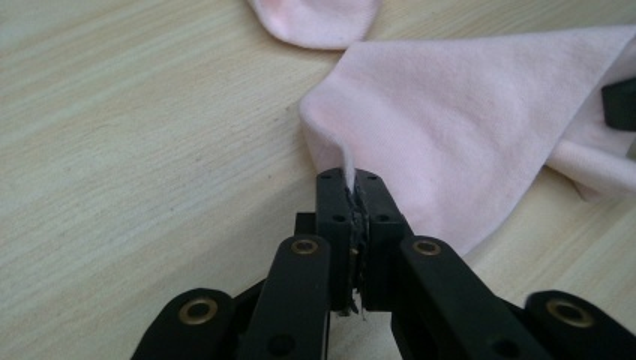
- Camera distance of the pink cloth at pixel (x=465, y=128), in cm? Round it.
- The depth is 10 centimetres.
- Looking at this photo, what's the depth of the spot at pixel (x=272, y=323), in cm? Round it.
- Estimated at 5 centimetres.
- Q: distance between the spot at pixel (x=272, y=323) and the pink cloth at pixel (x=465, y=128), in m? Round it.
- About 0.08 metres.
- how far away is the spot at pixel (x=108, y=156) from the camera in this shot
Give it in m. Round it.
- Roughly 0.11 metres from the viewpoint.
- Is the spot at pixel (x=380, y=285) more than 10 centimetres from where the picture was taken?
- Nope.
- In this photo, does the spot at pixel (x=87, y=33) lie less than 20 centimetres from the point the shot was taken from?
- Yep.
